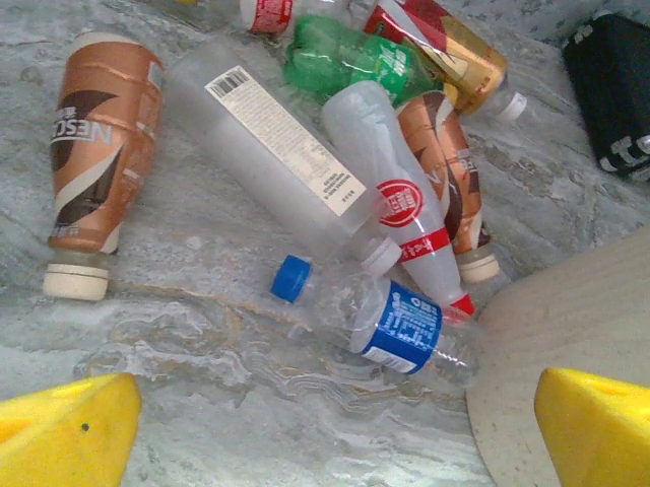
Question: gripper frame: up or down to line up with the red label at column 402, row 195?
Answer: Down.

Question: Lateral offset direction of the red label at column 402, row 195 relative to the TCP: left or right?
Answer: Right.

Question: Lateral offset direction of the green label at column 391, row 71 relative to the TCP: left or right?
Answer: Right.

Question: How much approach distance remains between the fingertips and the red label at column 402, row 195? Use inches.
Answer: 9 inches.

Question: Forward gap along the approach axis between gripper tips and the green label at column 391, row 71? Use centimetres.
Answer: 30 centimetres.

